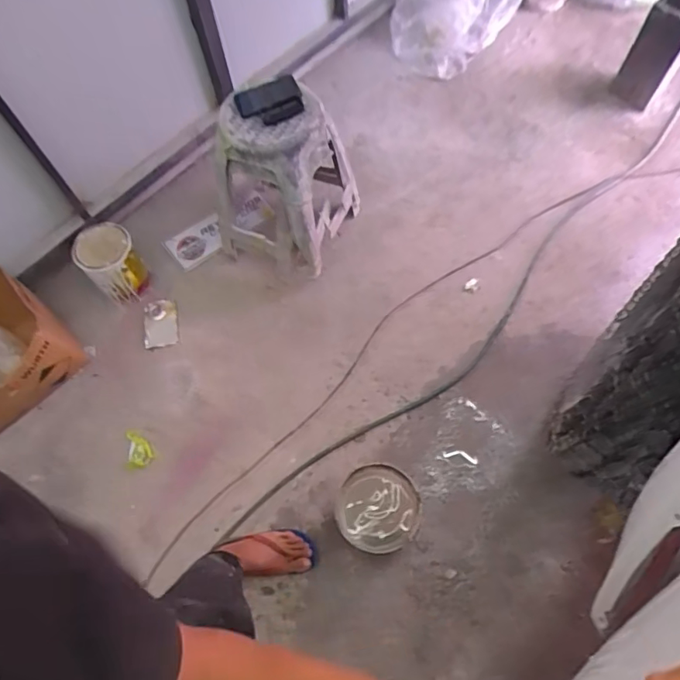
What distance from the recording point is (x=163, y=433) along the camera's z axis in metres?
1.547

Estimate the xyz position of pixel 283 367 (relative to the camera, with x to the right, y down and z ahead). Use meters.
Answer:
(-0.176, 0.086, 1.649)

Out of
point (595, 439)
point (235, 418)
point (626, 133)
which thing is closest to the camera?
point (595, 439)

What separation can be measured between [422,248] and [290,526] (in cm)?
97.6

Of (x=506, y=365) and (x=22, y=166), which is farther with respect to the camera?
(x=506, y=365)

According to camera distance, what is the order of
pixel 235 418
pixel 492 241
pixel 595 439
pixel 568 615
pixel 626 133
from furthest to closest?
1. pixel 626 133
2. pixel 492 241
3. pixel 235 418
4. pixel 568 615
5. pixel 595 439

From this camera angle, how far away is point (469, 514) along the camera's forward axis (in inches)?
55.82

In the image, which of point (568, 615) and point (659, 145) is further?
point (659, 145)

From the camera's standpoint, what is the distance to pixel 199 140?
1828 millimetres

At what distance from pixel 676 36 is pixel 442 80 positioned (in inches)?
31.96

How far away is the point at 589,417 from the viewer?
0.963 metres

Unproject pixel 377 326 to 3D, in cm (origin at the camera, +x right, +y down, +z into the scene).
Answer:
(12.0, -4.3, 167.0)

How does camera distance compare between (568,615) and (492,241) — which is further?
(492,241)

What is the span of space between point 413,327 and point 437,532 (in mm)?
615

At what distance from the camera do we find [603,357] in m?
1.407

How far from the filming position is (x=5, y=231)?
4.700ft

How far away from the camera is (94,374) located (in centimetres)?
162.2

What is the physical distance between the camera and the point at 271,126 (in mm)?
1397

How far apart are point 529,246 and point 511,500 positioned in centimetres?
84.8

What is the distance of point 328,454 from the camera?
1.505 meters

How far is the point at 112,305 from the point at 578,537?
1.542m

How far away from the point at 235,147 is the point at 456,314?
0.836 metres

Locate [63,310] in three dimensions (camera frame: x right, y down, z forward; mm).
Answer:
(-887, -93, 1685)
